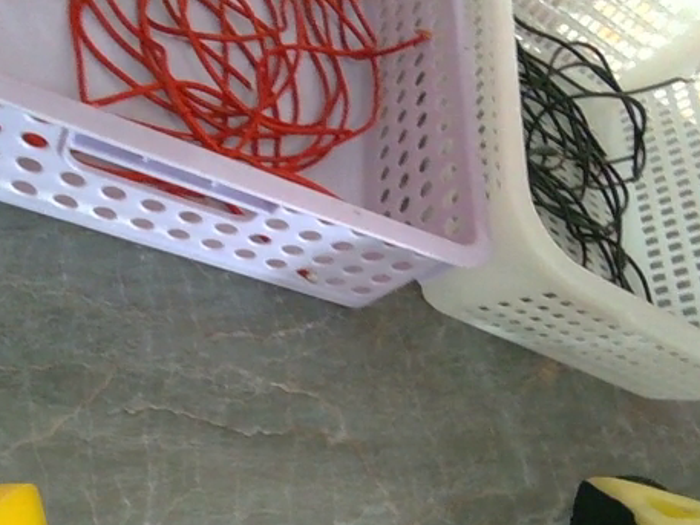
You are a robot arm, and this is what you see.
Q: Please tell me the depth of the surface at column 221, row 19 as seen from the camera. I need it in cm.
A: About 33.1 cm from the camera.
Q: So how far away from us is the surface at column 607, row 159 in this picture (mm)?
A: Approximately 486 mm.
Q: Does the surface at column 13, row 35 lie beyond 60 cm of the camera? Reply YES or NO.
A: NO
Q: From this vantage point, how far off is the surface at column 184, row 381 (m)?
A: I'd say 0.238 m.
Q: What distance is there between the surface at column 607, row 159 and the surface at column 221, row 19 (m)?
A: About 0.315 m, straight-line.
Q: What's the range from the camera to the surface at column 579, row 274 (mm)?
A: About 233 mm from the camera.
